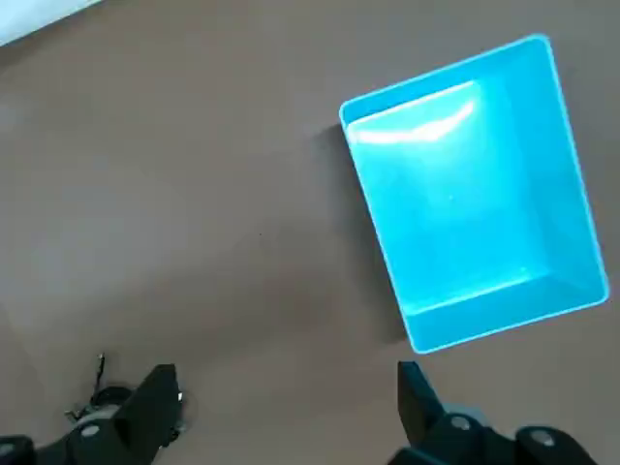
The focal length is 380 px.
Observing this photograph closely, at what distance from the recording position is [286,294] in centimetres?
56.2

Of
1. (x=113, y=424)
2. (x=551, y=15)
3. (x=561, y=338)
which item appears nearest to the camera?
(x=113, y=424)

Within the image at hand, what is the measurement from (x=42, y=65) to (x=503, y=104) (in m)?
0.647

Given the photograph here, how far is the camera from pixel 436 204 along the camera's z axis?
53.0 centimetres

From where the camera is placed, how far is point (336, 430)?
0.591 m

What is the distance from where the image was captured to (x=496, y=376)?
56.1 cm

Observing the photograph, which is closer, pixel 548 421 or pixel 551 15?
pixel 551 15

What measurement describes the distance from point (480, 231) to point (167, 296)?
0.473 metres

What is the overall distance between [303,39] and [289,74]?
0.161 feet

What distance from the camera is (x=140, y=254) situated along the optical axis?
22.23 inches

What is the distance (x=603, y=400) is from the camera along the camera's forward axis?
55.6 cm

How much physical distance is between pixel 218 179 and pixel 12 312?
40.1 centimetres

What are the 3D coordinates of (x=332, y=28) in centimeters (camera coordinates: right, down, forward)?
(2.9, -27.6, 50.1)

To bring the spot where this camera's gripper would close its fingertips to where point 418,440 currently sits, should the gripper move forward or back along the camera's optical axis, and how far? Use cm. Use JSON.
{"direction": "back", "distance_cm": 4.9}

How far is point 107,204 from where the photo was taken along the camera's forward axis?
55.6 centimetres

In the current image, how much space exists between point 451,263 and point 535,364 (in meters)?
0.202

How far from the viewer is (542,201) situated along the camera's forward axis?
51.0cm

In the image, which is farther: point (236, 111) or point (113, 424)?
point (236, 111)

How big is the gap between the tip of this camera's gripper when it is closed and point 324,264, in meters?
0.397

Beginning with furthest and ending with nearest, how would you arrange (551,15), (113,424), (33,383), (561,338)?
1. (33,383)
2. (561,338)
3. (551,15)
4. (113,424)

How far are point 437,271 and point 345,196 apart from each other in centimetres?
17.3

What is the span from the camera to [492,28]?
1.605 feet

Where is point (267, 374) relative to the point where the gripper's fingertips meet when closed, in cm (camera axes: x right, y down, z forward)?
(-5.9, 16.4, 42.7)

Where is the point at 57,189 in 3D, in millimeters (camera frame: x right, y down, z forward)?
(-380, -67, 557)

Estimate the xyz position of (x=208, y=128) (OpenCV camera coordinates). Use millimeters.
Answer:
(-145, -150, 531)

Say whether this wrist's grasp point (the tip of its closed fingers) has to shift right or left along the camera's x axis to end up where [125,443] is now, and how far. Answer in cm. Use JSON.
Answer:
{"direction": "left", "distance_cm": 4.3}
